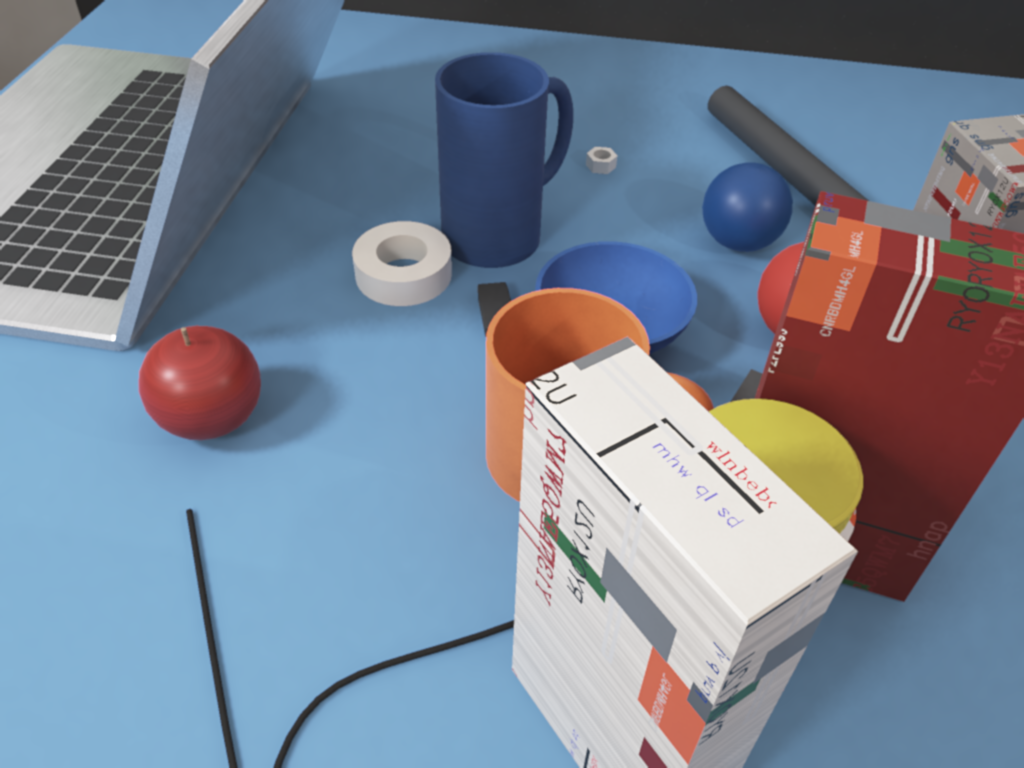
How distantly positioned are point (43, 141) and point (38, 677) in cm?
42.3

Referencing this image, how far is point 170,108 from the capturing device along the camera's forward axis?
685 millimetres

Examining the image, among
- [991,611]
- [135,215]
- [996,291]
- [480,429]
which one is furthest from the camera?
[135,215]

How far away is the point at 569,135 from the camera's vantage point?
1.949 ft

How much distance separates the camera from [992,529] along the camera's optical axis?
449mm

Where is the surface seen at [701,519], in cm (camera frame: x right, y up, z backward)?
(4.8, -3.4, -22.9)

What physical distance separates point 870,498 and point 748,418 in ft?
0.260

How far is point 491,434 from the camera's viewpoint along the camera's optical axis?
443 mm

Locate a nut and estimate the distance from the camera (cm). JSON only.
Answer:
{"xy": [601, 160], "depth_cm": 65.4}

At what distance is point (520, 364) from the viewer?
46.8 centimetres

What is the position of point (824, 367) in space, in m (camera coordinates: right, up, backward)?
(0.118, 0.006, -0.342)

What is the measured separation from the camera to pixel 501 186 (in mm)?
538

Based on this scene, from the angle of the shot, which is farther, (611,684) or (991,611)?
(991,611)

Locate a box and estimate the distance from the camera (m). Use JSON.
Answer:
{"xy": [657, 570], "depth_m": 0.237}

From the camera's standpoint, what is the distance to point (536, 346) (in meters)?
0.465

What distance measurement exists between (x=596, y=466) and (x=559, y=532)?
0.157 feet

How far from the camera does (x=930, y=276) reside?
0.301 metres

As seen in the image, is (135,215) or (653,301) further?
(135,215)

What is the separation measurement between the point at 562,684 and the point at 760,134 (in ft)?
1.532
